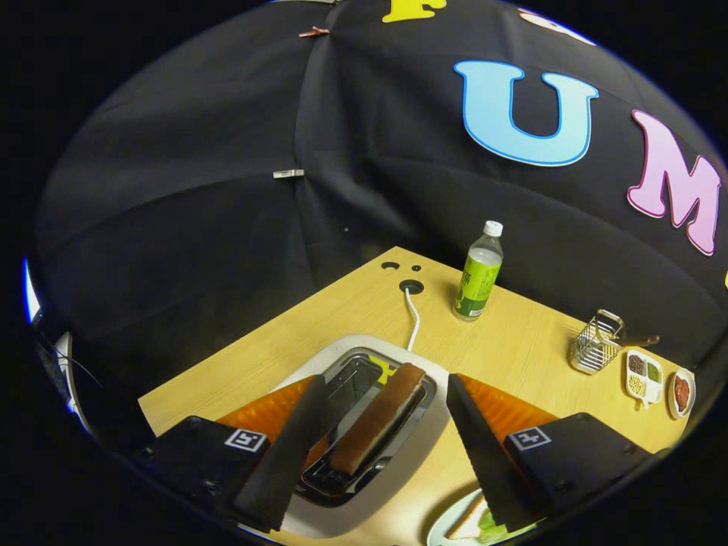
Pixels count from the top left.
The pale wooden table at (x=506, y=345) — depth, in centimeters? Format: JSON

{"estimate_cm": 37.7}

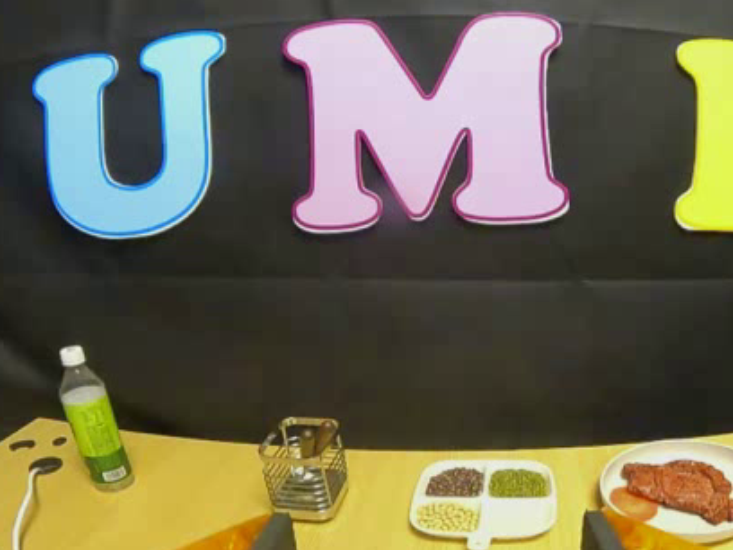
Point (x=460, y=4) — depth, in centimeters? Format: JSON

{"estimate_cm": 67.5}

